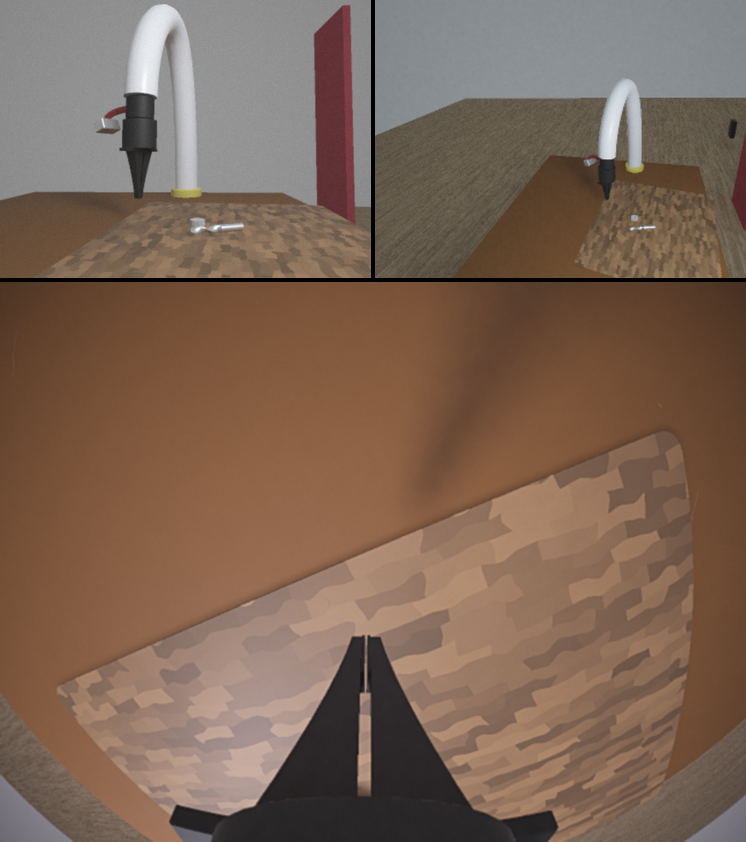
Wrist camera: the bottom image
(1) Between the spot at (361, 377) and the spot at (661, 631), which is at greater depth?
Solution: The spot at (661, 631).
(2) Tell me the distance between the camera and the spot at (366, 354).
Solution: 5.7 in.
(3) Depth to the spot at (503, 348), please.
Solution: 5.6 in.
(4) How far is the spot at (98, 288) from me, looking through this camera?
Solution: 4.8 in.
